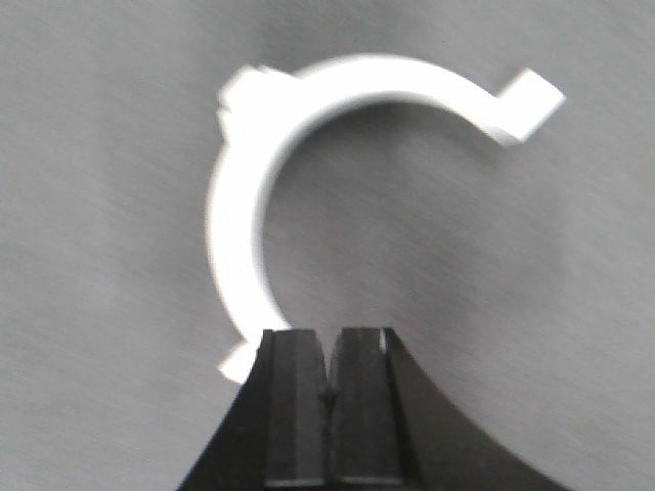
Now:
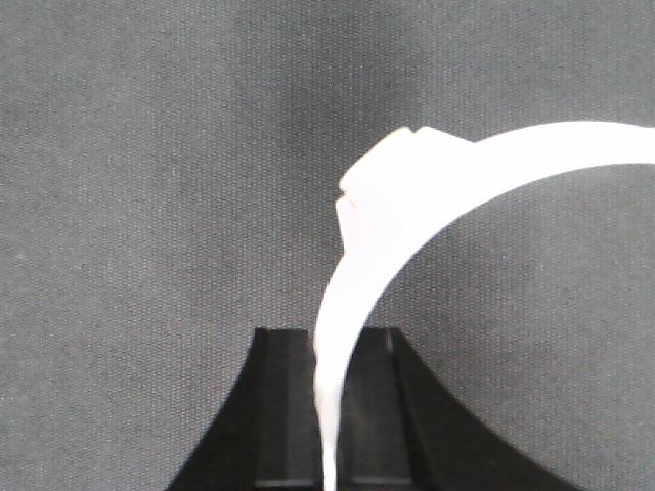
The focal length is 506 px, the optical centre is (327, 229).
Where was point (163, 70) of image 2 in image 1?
out of view
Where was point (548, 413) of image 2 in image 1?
[523, 376]
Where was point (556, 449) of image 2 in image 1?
[534, 417]
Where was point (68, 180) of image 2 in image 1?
out of view
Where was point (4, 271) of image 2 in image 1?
out of view
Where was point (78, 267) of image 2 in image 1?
out of view
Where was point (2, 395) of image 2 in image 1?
out of view
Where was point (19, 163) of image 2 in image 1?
out of view
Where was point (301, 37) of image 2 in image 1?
out of view
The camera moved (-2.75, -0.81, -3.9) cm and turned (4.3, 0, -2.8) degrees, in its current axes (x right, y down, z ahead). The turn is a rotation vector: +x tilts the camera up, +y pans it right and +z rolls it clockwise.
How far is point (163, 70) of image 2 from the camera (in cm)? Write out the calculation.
Match in image 1: out of view, so can't triangulate
Depth ≈ 24.9 cm
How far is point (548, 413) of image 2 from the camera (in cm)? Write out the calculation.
Match in image 1: (523, 376)
Lens distortion: small
With the camera's turn undone = (523, 376) rotated by (-4.3, 0, 2.8) degrees = (520, 428)
Shift in x = 520 - 548 = -28 px
Pixels from centre = 520 - 327 = 193 px
Depth = (focal length * move right - pixels from centre * move ahead) / shift = (506 * (-2.75) - 193 * (-3.9)) / (-28) = (-1391.5 - (-752.7)) / (-28) = -638.8 / (-28) = 22.8 cm
